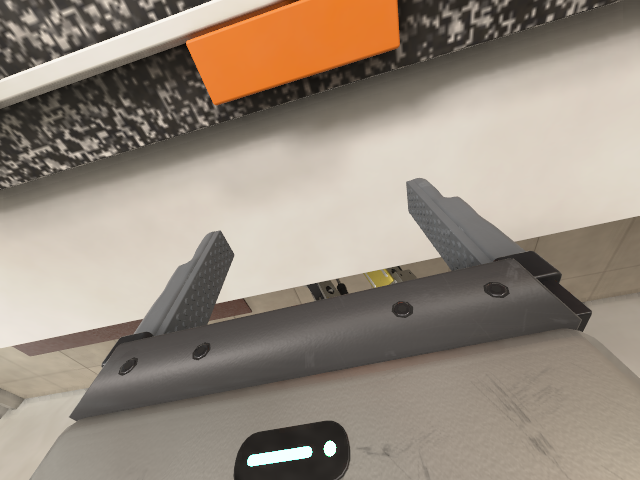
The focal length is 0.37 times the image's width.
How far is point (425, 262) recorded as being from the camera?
1570 mm

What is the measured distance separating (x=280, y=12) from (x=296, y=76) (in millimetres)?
35

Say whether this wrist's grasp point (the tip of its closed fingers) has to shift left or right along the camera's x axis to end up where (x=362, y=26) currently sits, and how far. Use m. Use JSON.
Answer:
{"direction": "right", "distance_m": 0.031}

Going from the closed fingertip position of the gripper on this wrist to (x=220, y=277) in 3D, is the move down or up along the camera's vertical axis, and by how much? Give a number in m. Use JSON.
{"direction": "down", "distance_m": 0.032}

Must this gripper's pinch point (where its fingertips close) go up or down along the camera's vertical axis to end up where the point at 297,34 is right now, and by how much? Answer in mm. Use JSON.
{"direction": "up", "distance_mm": 124}

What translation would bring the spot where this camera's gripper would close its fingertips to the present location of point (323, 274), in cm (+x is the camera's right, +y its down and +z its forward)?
(0.9, 6.4, 23.6)

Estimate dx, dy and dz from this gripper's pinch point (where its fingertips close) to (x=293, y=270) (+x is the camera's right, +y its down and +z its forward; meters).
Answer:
(-0.036, 0.058, 0.229)

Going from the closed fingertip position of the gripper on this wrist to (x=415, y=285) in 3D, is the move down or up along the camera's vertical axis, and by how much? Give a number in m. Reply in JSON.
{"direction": "down", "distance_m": 0.023}

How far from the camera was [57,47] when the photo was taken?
0.627 ft

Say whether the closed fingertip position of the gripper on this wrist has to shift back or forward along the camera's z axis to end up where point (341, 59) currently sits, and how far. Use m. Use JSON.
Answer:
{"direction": "forward", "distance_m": 0.024}

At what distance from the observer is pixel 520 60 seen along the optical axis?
23.4 centimetres

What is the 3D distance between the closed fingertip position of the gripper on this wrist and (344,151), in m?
0.15

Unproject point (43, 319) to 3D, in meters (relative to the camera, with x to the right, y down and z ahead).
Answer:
(-0.470, 0.135, 0.430)

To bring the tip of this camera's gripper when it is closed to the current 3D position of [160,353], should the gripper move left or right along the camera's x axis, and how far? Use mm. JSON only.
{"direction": "left", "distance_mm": 38}

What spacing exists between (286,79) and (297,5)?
0.04 m

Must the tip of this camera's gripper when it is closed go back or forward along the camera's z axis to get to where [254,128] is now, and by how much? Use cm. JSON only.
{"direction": "forward", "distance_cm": 10.9}

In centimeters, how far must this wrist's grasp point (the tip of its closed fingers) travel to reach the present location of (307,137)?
15.2

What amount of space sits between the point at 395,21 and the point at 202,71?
0.441ft

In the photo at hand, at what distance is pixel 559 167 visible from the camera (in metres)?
0.30

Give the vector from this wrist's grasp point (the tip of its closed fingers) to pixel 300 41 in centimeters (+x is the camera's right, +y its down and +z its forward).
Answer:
(-0.9, -12.1, 1.7)
